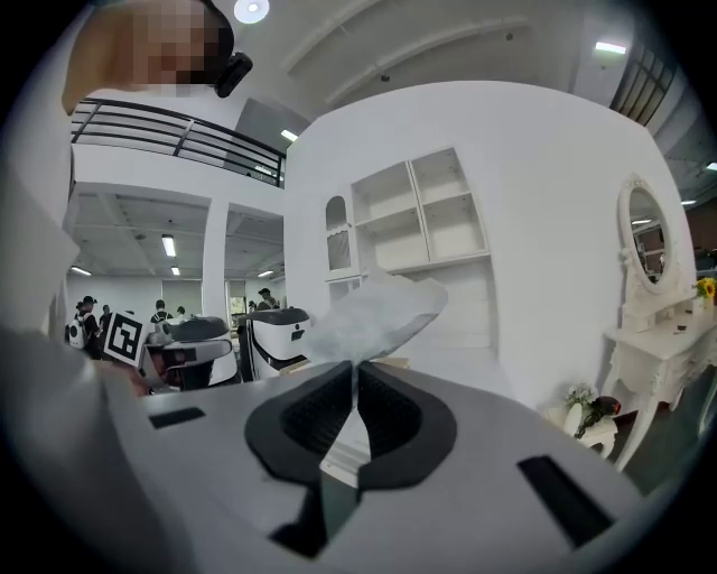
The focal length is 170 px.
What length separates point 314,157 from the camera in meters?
1.82

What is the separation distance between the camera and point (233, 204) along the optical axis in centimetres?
171.3

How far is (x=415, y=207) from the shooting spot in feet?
2.80

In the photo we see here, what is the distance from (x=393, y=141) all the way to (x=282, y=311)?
1752mm

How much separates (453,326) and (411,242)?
0.61 metres

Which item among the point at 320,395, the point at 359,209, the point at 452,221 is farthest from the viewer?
the point at 359,209

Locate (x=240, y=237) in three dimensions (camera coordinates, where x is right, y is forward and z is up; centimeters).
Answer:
(-243.8, 302.2, 92.5)

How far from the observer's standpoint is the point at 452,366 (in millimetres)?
703

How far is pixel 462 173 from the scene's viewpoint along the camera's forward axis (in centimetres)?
74.4

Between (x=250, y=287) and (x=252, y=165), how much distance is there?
5.68 metres

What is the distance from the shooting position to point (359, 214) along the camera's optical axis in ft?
3.63

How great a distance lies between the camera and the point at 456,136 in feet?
2.81

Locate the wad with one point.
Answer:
(375, 312)

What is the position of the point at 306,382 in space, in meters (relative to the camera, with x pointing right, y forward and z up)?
(-0.026, 0.076, -0.051)

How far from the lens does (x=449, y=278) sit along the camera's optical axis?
0.99 meters

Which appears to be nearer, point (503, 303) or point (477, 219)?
point (503, 303)

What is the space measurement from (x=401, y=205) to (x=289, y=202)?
170.9 cm

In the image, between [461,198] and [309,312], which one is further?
[309,312]
